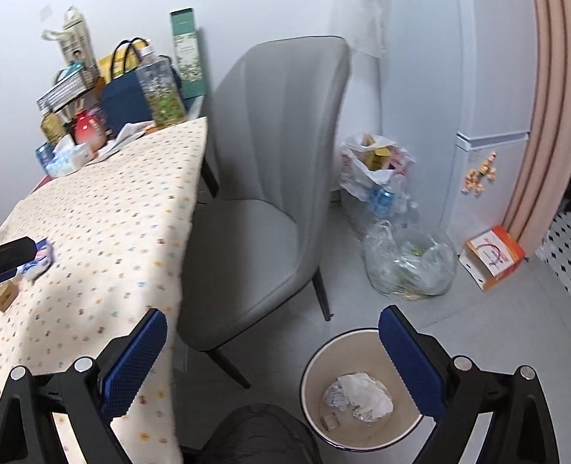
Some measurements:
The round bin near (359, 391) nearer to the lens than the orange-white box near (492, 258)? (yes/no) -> yes
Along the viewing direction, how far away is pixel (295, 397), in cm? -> Maybe 76.1 centimetres.
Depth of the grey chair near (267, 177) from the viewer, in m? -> It's 0.752 metres away.
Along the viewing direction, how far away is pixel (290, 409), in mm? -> It's 734 millimetres away.
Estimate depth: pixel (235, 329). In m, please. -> Maybe 0.532 metres.
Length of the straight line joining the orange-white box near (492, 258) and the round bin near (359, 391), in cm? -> The distance is about 78.9 centimetres.
